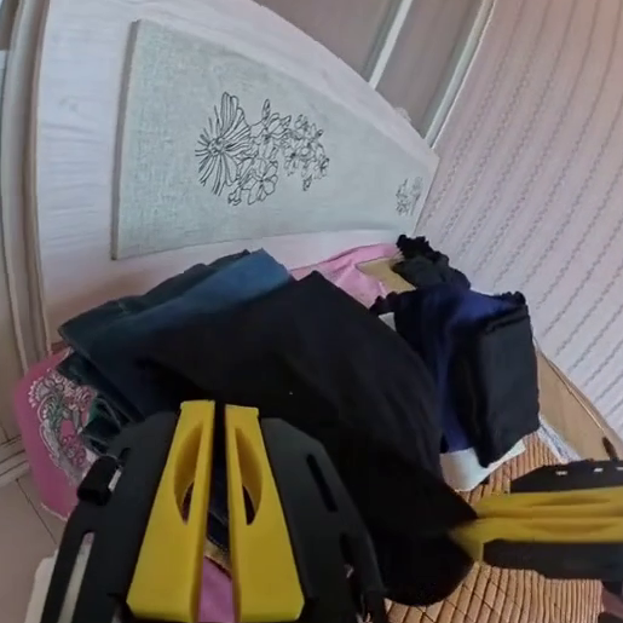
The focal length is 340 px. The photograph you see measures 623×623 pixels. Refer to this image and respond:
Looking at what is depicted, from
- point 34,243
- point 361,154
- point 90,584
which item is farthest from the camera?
point 361,154

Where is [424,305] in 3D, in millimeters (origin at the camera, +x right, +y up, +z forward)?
(188, 16, 571)

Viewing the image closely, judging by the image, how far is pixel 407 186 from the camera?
5.003ft

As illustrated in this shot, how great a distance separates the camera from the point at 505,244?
1839mm

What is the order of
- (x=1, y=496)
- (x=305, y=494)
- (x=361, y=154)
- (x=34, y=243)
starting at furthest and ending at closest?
(x=361, y=154) → (x=1, y=496) → (x=34, y=243) → (x=305, y=494)

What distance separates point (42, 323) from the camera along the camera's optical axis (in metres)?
0.520

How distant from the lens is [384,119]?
41.75 inches

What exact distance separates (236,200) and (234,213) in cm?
3.1

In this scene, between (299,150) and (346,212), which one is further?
(346,212)

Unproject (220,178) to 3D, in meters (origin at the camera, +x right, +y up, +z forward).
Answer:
(-0.171, 0.279, 0.672)

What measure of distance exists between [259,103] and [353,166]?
0.474m

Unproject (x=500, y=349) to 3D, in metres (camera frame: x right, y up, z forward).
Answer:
(0.319, -0.045, 0.541)

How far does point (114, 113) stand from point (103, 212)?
17.4cm

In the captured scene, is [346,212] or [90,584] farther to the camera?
[346,212]

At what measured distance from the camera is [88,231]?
517 millimetres

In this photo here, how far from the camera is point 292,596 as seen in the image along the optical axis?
51 mm

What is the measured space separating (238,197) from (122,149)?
0.291 meters

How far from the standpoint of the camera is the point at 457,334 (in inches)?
21.10

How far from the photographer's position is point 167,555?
0.053 meters

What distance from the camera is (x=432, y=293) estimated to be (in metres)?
0.571

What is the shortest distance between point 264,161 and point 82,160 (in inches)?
15.47

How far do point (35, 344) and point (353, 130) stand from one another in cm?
99.7

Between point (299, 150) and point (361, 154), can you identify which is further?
point (361, 154)
